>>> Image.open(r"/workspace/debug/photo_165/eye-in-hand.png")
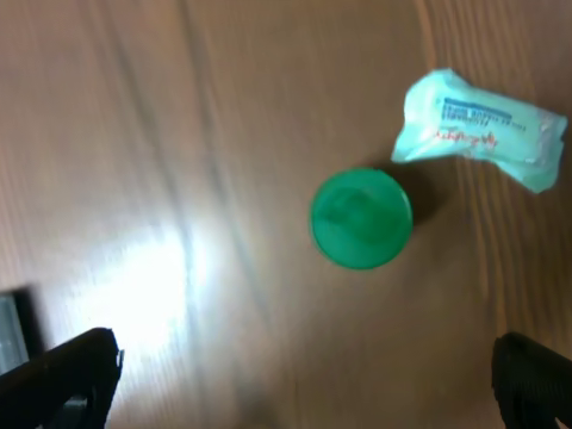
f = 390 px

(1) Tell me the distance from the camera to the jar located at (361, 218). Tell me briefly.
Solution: Around 24.1cm.
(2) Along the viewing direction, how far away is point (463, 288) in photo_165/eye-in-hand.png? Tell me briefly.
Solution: It's 31.4cm away.
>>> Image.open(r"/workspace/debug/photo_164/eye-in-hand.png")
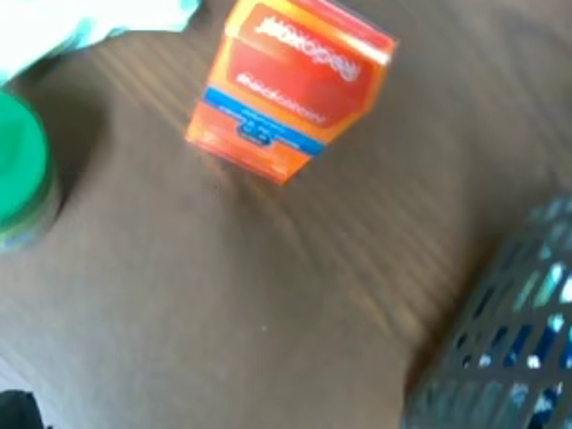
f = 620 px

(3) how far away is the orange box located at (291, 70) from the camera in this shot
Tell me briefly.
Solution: 27.1cm from the camera.
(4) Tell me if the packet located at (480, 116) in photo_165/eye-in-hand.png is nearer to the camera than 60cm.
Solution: yep
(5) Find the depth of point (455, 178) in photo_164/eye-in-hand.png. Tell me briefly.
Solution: Maybe 43.1cm.
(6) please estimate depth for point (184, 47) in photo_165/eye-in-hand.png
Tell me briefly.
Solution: Depth: 33.1cm.
